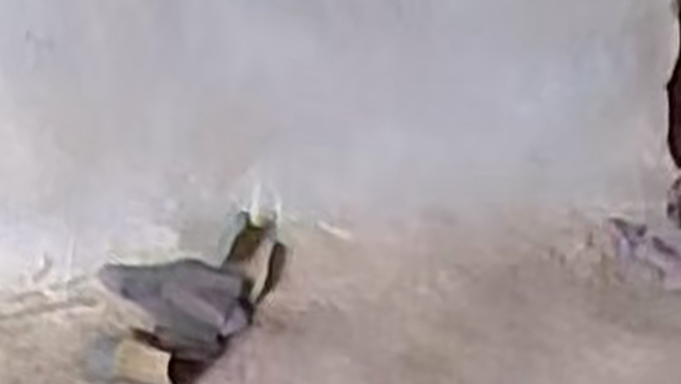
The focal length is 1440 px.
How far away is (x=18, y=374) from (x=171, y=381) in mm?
179

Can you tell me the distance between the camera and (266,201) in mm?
1607

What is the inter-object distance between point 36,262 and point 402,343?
15.66 inches

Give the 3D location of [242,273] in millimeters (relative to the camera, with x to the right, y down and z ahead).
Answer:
(-106, 88, 1557)

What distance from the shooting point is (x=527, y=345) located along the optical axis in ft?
4.759

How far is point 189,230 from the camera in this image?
5.166ft

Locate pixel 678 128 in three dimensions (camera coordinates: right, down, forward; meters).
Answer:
(0.413, -0.078, 1.789)

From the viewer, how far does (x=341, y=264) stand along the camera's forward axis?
1.565m

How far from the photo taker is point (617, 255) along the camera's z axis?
161.9 centimetres

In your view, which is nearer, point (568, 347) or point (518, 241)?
point (568, 347)

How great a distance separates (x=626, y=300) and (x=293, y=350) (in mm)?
367

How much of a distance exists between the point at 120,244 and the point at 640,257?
58.3cm

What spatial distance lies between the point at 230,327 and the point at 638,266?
472 millimetres

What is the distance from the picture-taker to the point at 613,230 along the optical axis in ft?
5.408

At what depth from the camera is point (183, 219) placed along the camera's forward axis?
1566 mm

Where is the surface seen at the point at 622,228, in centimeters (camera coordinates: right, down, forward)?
(32.0, 4.2, 165.5)

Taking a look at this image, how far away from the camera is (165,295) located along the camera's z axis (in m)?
1.487

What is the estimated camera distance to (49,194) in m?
1.511

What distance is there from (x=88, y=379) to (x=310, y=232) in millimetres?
296
